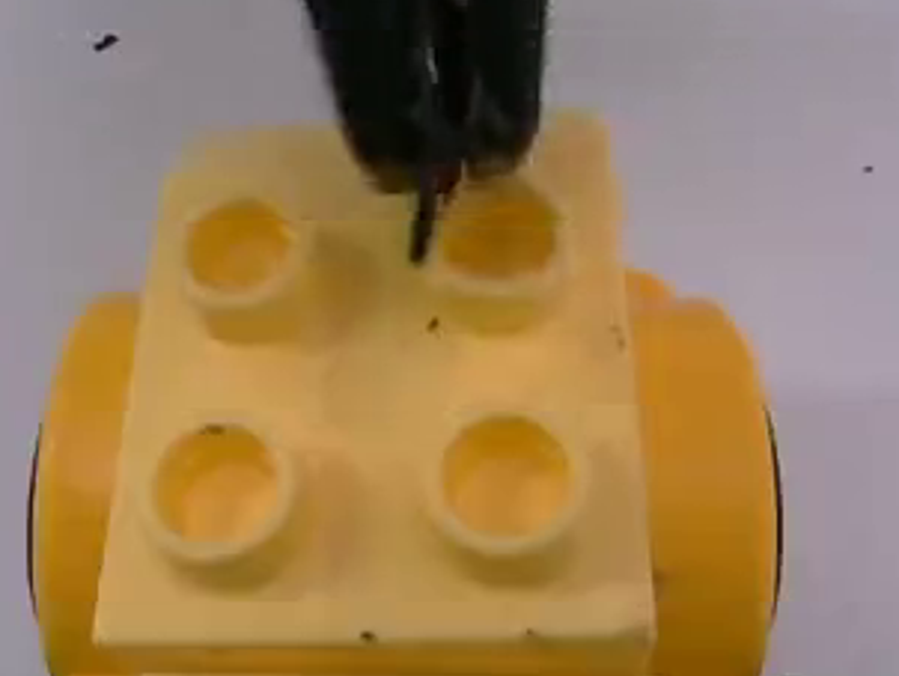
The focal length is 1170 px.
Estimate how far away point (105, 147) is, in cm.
15.0
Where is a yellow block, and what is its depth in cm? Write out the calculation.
Location: (379, 457)
Opposite edges: (129, 393), (632, 393)
Apparent span = 632 - 129 = 503 px
True span ~ 3.1 cm
Depth = focal length * true span / apparent span = 1170 * 3.1 / 503 = 7.2 cm
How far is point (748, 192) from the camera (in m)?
0.144
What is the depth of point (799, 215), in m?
0.142
